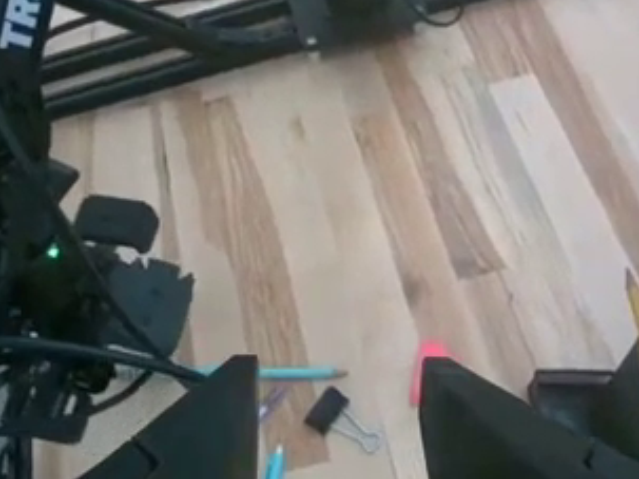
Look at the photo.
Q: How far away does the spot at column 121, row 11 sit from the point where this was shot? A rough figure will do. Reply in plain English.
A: Roughly 24 inches from the viewpoint.
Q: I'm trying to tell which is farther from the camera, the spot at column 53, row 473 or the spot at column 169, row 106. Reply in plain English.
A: The spot at column 169, row 106, I'd say.
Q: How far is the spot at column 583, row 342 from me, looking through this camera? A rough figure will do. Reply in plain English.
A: It's roughly 20 inches from the lens.
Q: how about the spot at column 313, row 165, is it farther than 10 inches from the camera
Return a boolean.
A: True
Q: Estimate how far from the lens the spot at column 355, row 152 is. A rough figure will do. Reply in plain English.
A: The spot at column 355, row 152 sits about 25 inches away.
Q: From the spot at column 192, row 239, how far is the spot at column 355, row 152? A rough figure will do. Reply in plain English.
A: Roughly 7 inches.
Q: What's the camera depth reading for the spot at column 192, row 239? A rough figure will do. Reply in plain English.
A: It's 24 inches away.
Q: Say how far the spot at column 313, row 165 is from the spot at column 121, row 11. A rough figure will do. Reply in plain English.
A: Roughly 9 inches in a straight line.
